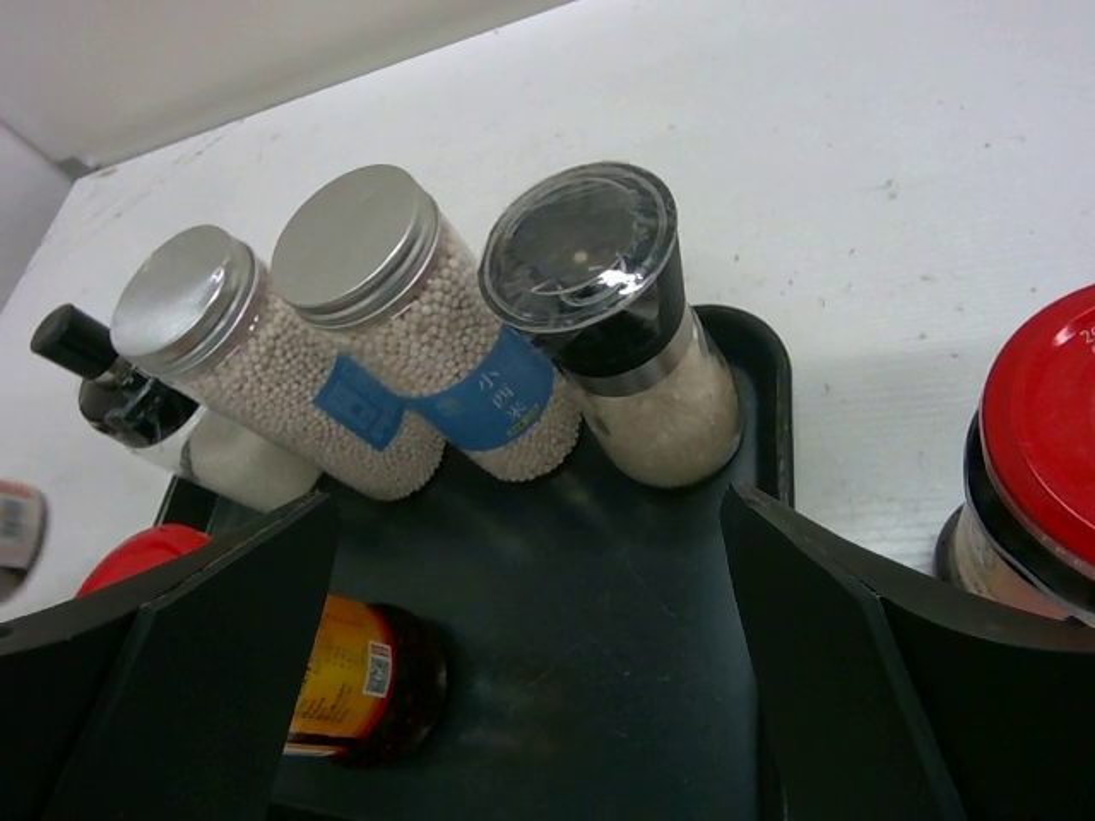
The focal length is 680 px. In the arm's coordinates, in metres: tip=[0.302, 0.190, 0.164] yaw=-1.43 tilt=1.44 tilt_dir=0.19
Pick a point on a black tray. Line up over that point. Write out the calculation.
Black tray: at (575, 590)
Where the gripper would land: (686, 643)
Error right in the image ≈ -0.045 m
Error up in the image ≈ 0.027 m
Image right, in the arm's axes = (cos(yaw), sin(yaw)) = (cos(-1.43), sin(-1.43)) = (0.140, -0.990)
Image up, in the arm's axes = (-sin(yaw), cos(yaw)) = (0.990, 0.140)
Move = error right × image right + error up × image up = -0.045 × (0.140, -0.990) + 0.027 × (0.990, 0.140) = (0.020, 0.048) m
New position = tip + move = (0.302, 0.190) + (0.020, 0.048) = (0.322, 0.238) m
Length of the move = √(0.020² + 0.048²) = 0.052 m
Already lined up (within 0.02 m)? 0.052 ≥ 0.02, so no
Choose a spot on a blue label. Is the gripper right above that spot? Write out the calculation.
Blue label: at (355, 401)
Where the gripper would land: (686, 643)
Error right in the image ≈ -0.113 m
Error up in the image ≈ 0.097 m
Image right, in the arm's axes = (cos(yaw), sin(yaw)) = (cos(-1.43), sin(-1.43)) = (0.140, -0.990)
Image up, in the arm's axes = (-sin(yaw), cos(yaw)) = (0.990, 0.140)
Move = error right × image right + error up × image up = -0.113 × (0.140, -0.990) + 0.097 × (0.990, 0.140) = (0.080, 0.125) m
New position = tip + move = (0.302, 0.190) + (0.080, 0.125) = (0.382, 0.315) m
Length of the move = √(0.080² + 0.125²) = 0.148 m
Lined up (within 0.02 m)? 0.148 ≥ 0.02, so no
